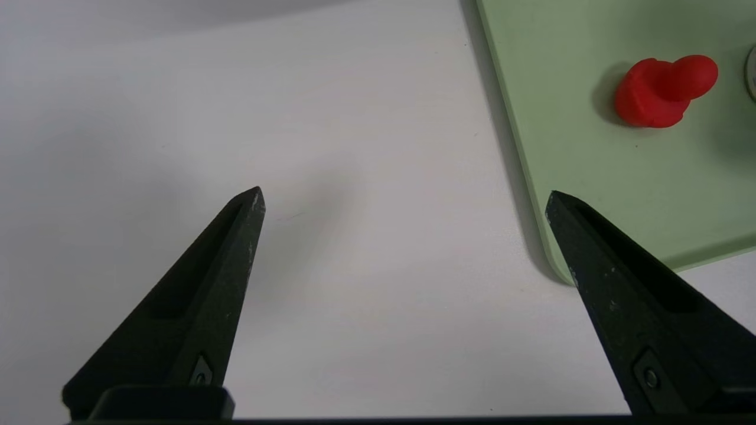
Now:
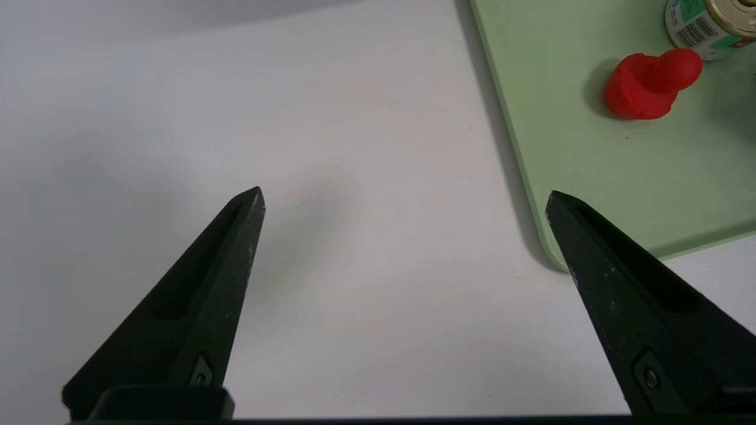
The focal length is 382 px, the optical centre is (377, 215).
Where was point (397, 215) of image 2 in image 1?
[399, 215]
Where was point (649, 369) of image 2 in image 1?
on the gripper
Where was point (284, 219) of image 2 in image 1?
[286, 216]
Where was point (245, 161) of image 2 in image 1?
[249, 156]
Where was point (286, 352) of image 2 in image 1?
[284, 349]
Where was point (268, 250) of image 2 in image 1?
[269, 247]
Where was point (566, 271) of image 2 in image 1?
[566, 278]
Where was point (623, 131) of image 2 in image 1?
[632, 138]
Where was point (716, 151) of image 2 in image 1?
[726, 162]
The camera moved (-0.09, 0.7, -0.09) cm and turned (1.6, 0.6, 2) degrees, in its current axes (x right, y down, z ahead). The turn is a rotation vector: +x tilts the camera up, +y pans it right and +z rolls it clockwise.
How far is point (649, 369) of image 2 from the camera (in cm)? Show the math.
Match in image 1: it moves with the camera, so can't triangulate
Estimated depth ≈ 7.7 cm
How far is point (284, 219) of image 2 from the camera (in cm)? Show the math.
Match in image 1: (286, 216)
Lens distortion: small
Corrected for the turn = (286, 216) rotated by (-1.6, -0.6, -2) degrees = (282, 230)
Disparity in y = 230 − 219 = 11 px
Pixels from centre = 230 − 215 = 15 px
Depth = (focal length × move down − pixels from centre × move ahead) ÷ disparity = (382 × 0.7 − 15 × (-0.09)) ÷ 11 = (267.4 − (-1.35)) ÷ 11 = 268.75 ÷ 11 = 24.4 cm
